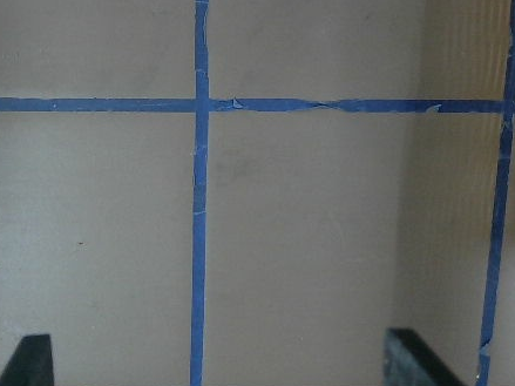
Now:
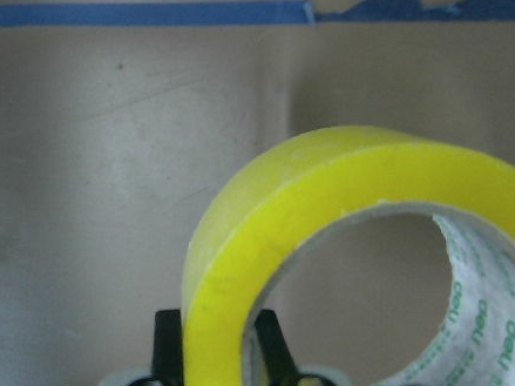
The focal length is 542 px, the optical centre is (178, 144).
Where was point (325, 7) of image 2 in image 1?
out of view
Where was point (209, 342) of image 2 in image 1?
out of view
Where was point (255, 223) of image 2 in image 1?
out of view
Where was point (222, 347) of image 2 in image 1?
out of view
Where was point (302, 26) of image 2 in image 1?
out of view
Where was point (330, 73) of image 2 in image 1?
out of view
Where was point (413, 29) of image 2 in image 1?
out of view
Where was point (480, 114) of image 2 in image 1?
out of view
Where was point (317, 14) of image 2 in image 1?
out of view
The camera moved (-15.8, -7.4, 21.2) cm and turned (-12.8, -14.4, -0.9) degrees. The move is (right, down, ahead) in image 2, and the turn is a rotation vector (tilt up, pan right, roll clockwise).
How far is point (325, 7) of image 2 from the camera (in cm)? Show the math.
Match in image 1: out of view, so can't triangulate
Depth ≈ 21.7 cm
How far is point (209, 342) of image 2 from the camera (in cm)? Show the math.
Match in image 1: out of view, so can't triangulate
Depth ≈ 13.6 cm
